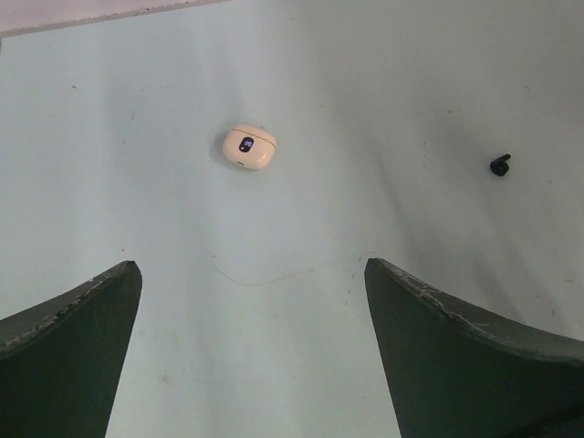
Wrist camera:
Does the cream charging case stretch wider than 3.6 in?
no
Report the depth value at the cream charging case. Answer in a sentence.
The cream charging case appears at a camera distance of 16.1 in.
